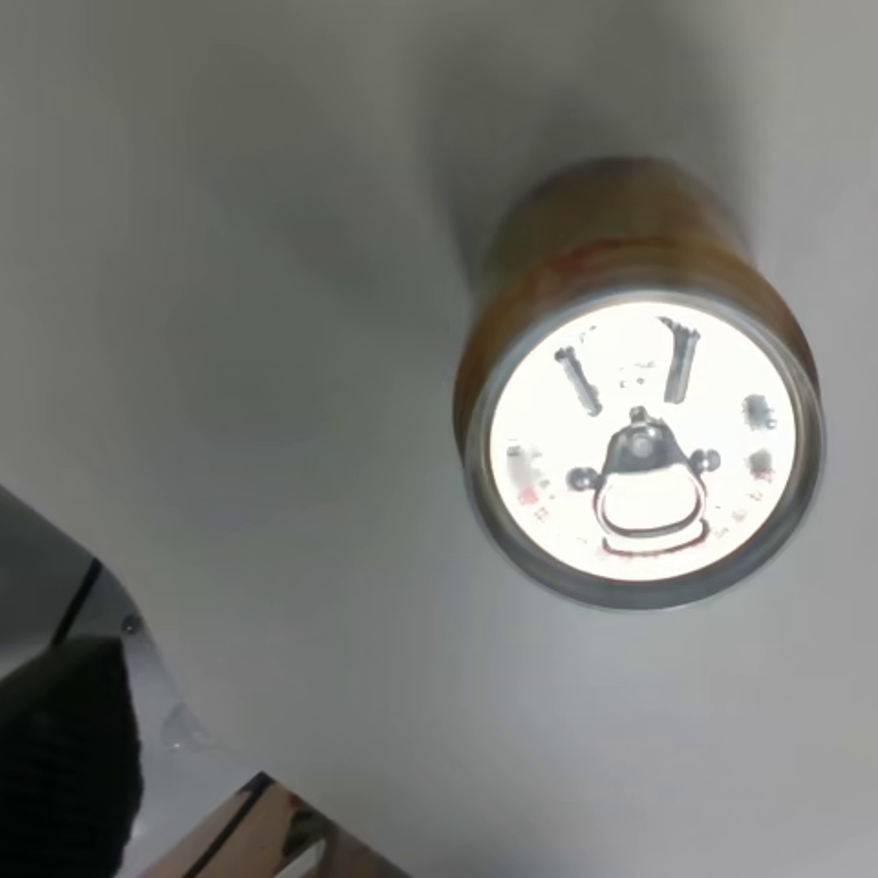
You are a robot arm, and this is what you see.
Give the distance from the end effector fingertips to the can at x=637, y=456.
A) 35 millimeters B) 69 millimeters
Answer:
B) 69 millimeters
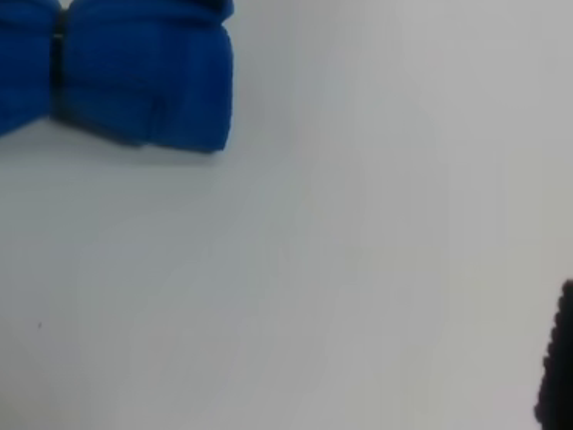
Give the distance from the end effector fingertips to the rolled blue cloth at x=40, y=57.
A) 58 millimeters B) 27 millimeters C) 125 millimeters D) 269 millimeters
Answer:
D) 269 millimeters
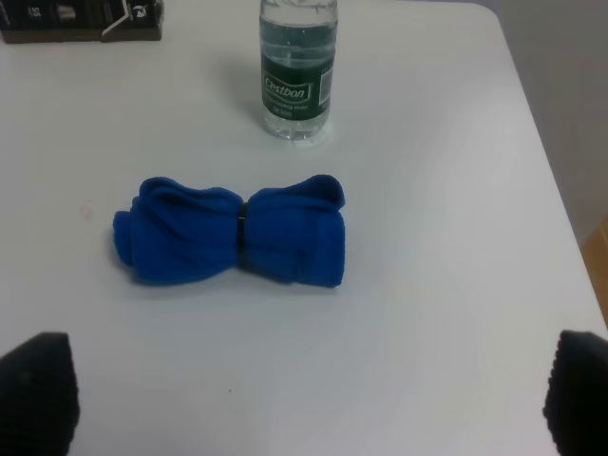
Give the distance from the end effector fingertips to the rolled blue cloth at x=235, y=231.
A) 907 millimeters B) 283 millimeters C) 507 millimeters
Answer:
B) 283 millimeters
